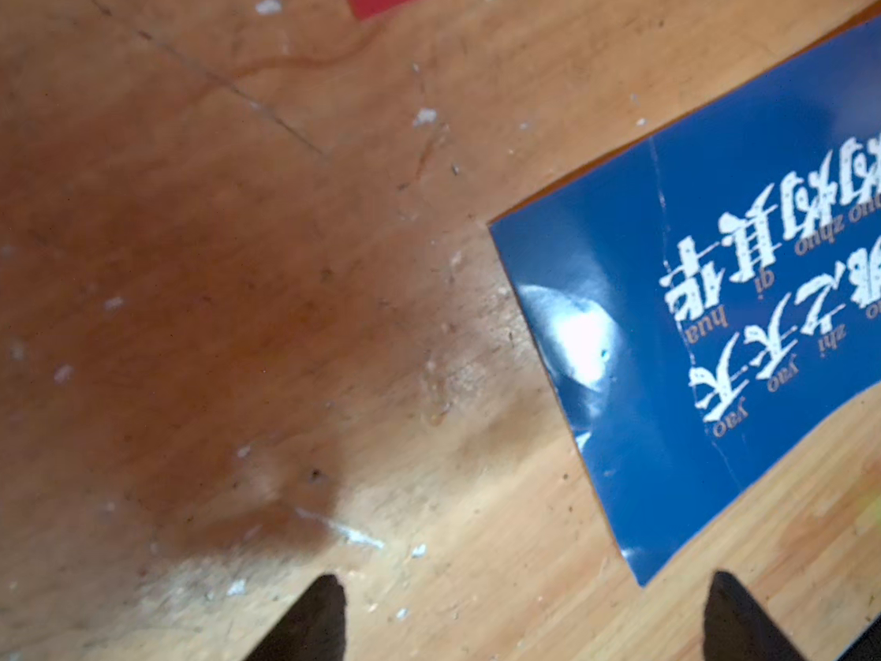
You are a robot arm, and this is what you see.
Distance from the claw tips to the blue card is estimated at 4 inches.
